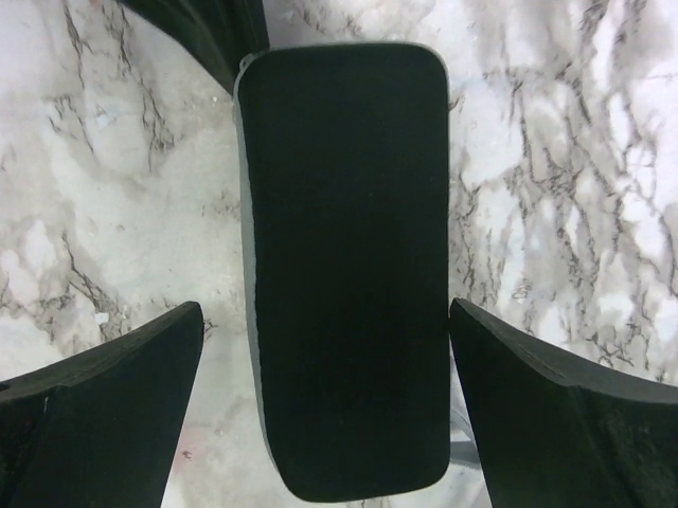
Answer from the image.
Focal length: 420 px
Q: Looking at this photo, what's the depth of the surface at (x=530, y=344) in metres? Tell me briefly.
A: Its depth is about 0.100 m.
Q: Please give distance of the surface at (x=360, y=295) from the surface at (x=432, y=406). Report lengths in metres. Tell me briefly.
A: Estimated: 0.051 m.
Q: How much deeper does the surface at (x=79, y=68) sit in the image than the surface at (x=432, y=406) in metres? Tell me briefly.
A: Roughly 0.029 m farther from the camera.
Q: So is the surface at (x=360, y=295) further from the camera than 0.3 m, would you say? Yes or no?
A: No.
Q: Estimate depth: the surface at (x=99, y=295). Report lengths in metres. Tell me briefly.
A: Somewhere near 0.200 m.
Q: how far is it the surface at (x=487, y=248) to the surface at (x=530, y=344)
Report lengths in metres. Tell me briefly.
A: It comes to 0.098 m.
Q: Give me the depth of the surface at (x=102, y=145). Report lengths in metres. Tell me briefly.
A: 0.188 m from the camera.
